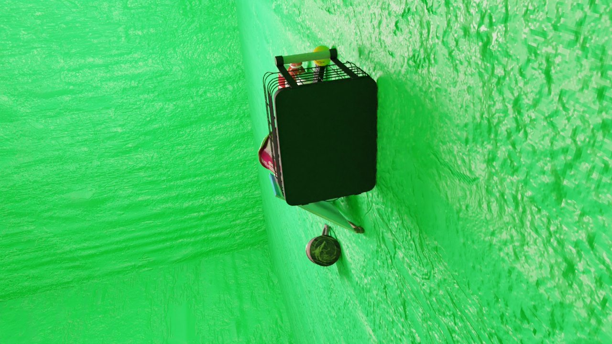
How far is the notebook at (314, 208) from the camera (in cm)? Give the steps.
Edges: (271, 184), (362, 228)
Physical span ≈ 22.6 cm
Apparent span = √((362 - 271)² + (228 - 184)²) = 101 px
Focal length ≈ 440 px
Distance = focal length · physical span / apparent span = 440 · 22.6 / 101 = 98.5 cm
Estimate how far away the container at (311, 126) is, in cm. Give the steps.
Edges: (326, 46), (326, 200)
Physical span ≈ 26.6 cm
Apparent span = 200 - 46 = 154 px
Distance = focal length · physical span / apparent span = 440 · 26.6 / 154 = 76.0 cm
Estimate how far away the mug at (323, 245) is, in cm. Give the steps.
Edges: (334, 237), (311, 261)
Physical span ≈ 8.8 cm
Apparent span = √((334 - 311)² + (261 - 237)²) = 33 px
Distance = focal length · physical span / apparent span = 440 · 8.8 / 33 = 117.3 cm
